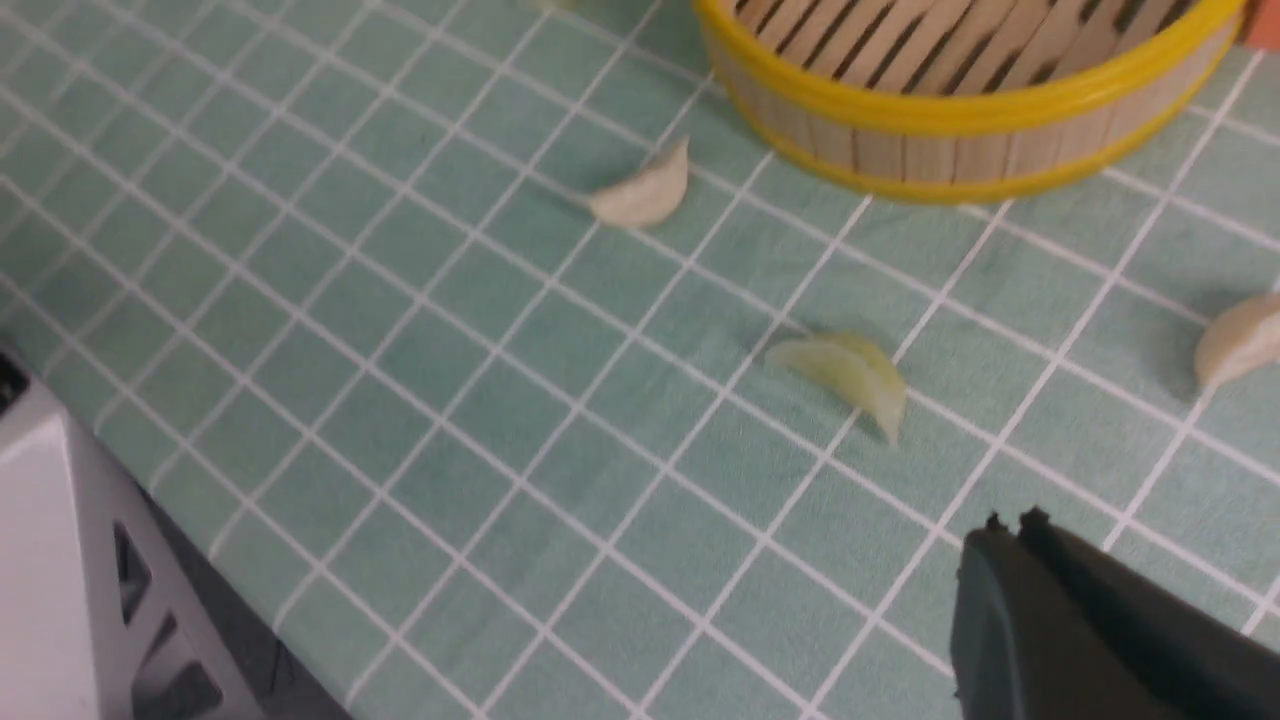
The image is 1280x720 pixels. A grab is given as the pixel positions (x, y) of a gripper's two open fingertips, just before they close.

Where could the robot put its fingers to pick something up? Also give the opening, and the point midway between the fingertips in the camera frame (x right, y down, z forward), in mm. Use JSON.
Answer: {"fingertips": [[813, 415], [877, 321]], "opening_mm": 45, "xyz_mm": [72, -3, 350]}

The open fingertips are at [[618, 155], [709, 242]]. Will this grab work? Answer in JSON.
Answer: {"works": true}

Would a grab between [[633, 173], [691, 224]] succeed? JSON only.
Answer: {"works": true}

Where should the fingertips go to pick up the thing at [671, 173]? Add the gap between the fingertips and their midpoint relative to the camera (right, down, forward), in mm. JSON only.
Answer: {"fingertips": [[632, 163], [692, 235]], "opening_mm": 48, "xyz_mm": [1, -78, 396]}

